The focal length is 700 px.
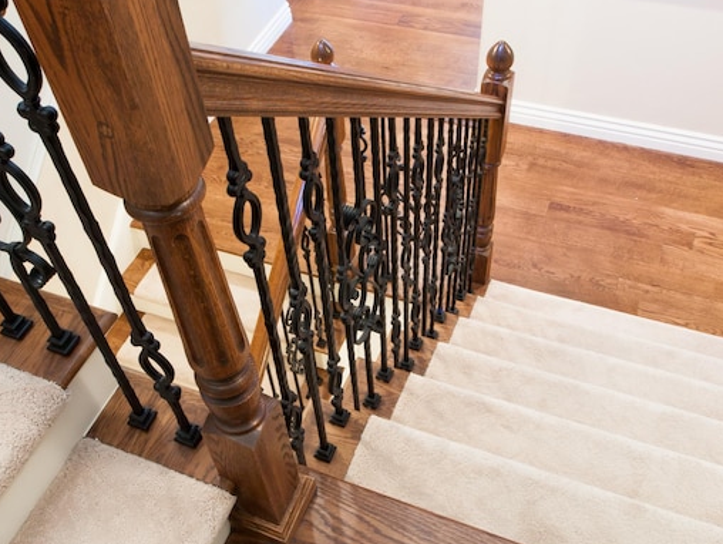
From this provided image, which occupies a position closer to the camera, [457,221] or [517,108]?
[457,221]

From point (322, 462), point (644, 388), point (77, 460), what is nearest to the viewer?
point (77, 460)

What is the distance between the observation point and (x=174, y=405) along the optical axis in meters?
1.20

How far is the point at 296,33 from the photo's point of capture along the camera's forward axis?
15.5 ft

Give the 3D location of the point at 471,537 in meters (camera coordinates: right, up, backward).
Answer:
(0.21, -0.50, -1.32)

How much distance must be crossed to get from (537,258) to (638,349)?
2.74 feet

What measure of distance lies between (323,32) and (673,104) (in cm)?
223

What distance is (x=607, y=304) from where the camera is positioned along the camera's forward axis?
10.9 feet

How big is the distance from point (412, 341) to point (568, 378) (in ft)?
1.87

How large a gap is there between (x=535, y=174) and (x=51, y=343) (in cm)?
313

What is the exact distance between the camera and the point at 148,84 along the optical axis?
0.65 metres

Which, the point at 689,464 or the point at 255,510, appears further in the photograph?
the point at 689,464

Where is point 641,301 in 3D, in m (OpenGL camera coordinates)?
(1.30, -0.14, -3.31)

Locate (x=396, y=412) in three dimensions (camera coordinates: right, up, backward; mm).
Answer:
(96, -387, -1927)

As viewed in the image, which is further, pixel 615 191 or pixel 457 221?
pixel 615 191

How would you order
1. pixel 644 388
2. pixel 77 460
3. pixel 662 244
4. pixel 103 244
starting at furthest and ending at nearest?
1. pixel 662 244
2. pixel 644 388
3. pixel 77 460
4. pixel 103 244

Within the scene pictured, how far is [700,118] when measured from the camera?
3822mm

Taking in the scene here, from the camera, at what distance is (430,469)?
1610 millimetres

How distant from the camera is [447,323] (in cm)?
268

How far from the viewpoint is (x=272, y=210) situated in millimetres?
3433

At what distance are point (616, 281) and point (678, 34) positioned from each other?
4.18 feet

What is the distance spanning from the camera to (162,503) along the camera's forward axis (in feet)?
3.80

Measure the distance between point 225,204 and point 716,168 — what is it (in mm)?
2627
